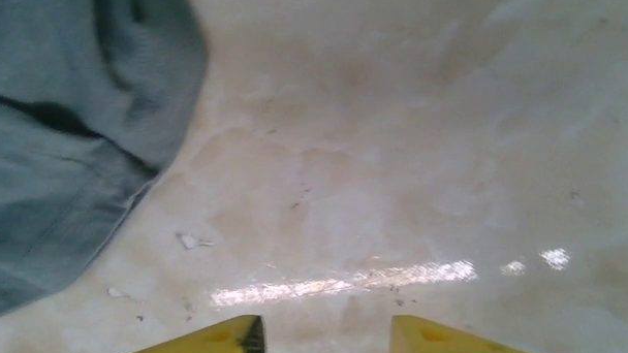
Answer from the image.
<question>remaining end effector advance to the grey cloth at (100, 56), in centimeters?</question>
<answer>Estimated 7.5 centimeters.</answer>
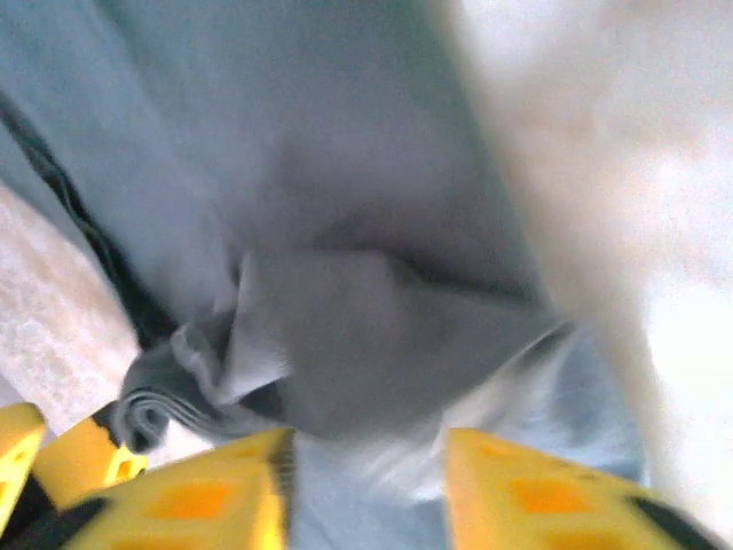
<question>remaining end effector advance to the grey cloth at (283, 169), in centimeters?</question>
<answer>Estimated 7.8 centimeters.</answer>
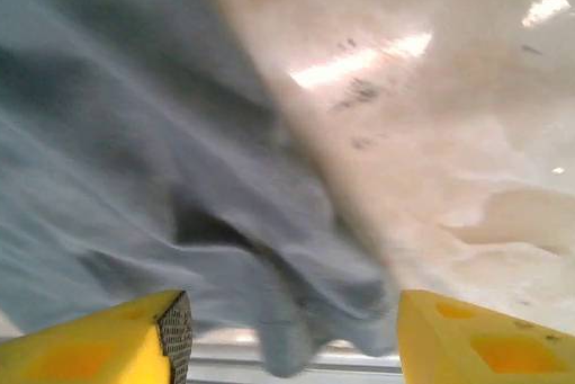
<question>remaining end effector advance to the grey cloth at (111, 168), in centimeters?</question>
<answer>Estimated 6.4 centimeters.</answer>
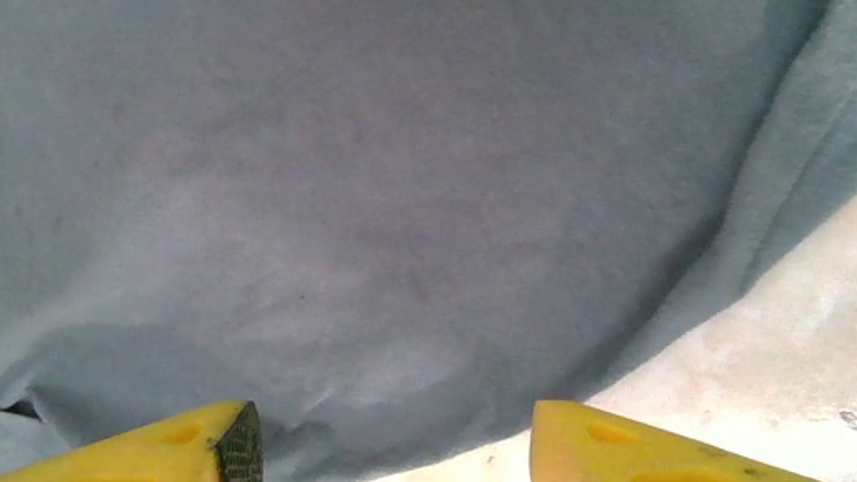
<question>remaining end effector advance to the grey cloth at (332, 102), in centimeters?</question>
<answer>Estimated 14.3 centimeters.</answer>
